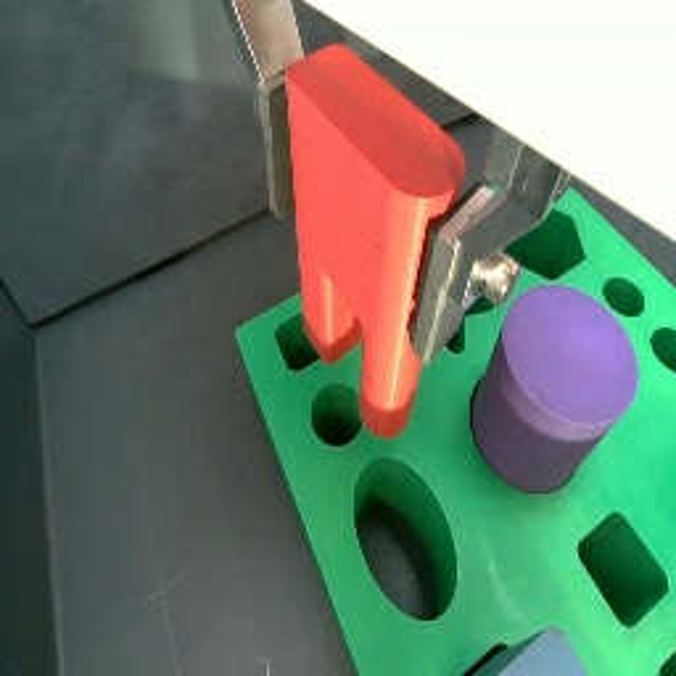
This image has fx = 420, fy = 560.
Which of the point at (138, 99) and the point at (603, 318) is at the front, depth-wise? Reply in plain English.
the point at (603, 318)
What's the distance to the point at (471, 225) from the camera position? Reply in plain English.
The camera is 4.0 inches from the point at (471, 225).
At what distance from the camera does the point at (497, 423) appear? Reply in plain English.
About 6.9 inches.
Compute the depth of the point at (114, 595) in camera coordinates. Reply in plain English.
The point at (114, 595) sits about 8.7 inches away.
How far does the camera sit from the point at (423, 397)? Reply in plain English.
I'd estimate 8.2 inches.
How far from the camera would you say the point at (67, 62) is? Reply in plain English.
Depth: 11.2 inches.
